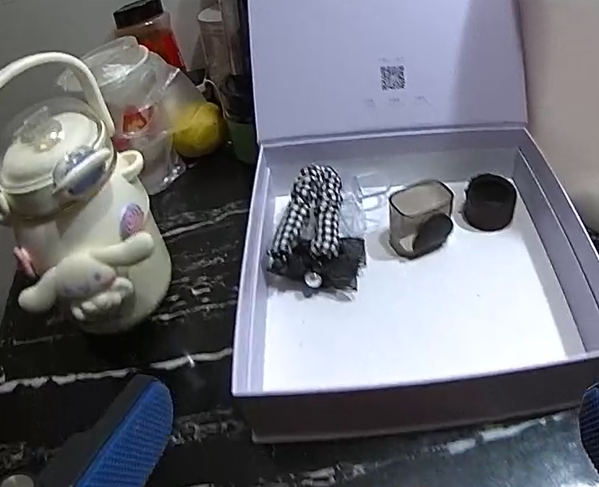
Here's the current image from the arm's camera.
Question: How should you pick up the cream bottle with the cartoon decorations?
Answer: Keep it upright and lift it by its arched handle or grip its body firmly, without pulling on the raised decorations.

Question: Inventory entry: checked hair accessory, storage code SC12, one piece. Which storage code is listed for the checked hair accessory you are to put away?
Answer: The listed storage code is SC12.

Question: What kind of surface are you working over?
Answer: It is a dark, marble-patterned surface with white veins.

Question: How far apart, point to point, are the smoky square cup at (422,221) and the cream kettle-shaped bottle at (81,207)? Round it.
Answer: The distance is about 0.22 m.

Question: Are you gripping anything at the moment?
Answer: No, the gripper's blue-padded fingers are apart with nothing between them.

